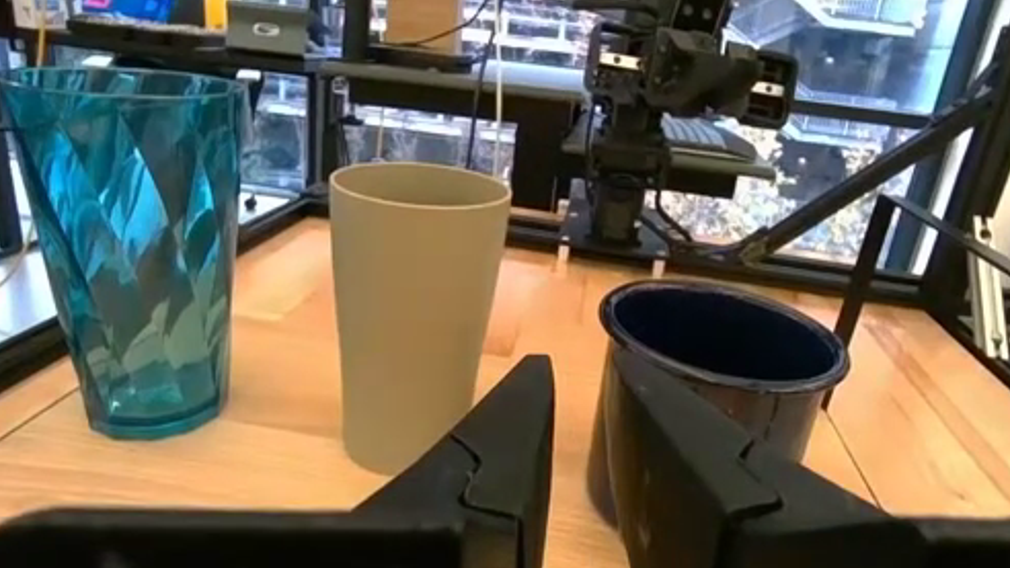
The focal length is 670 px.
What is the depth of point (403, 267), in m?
0.259
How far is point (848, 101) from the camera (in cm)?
323.4
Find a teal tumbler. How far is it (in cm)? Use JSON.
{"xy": [130, 136], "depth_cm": 24.8}
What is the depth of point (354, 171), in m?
0.283
